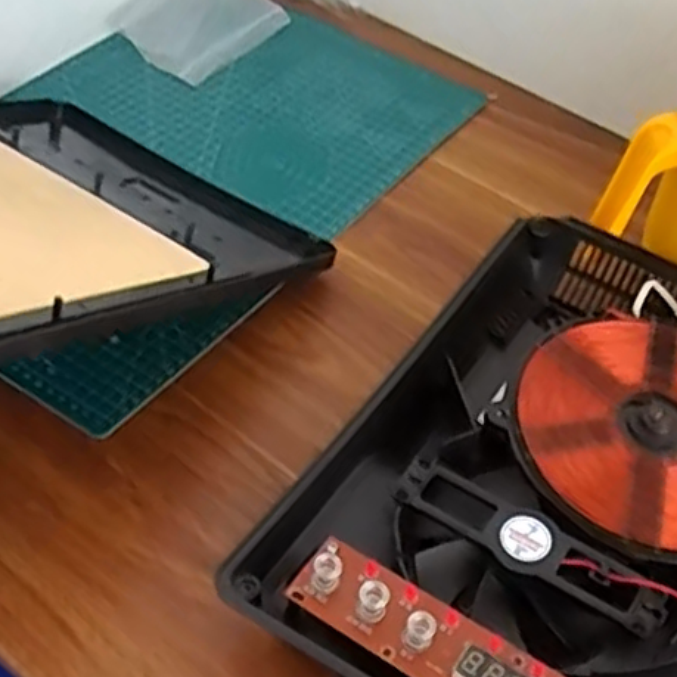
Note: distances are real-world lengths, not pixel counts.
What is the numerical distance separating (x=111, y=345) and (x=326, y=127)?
0.918ft

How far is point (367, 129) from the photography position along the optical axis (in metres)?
0.732

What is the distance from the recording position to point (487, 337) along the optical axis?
0.559 meters

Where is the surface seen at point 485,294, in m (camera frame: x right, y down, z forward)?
(0.089, -0.025, 0.541)

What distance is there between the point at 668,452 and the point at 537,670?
0.154 meters

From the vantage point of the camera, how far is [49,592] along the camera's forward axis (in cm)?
45.4

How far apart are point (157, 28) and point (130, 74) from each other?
0.062 meters

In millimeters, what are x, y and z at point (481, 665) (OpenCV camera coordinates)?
(63, 143, 369)

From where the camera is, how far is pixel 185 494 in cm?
49.4

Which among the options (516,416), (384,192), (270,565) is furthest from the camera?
(384,192)

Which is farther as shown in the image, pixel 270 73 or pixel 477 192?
pixel 270 73

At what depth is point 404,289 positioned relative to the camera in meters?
0.635

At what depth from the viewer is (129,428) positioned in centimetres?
52.1

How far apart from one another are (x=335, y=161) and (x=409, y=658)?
0.426 metres

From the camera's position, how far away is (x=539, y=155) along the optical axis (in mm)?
743

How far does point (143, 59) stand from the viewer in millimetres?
781

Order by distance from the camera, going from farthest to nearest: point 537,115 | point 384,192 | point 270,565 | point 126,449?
point 537,115 > point 384,192 > point 126,449 > point 270,565

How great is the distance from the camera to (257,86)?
2.523ft

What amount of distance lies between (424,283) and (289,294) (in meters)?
0.105

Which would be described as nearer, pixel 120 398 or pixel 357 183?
pixel 120 398

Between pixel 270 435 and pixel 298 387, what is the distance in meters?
0.043

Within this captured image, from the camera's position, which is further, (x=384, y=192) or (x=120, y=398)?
(x=384, y=192)

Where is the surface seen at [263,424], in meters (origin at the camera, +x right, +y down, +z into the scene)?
(-0.046, 0.053, 0.539)
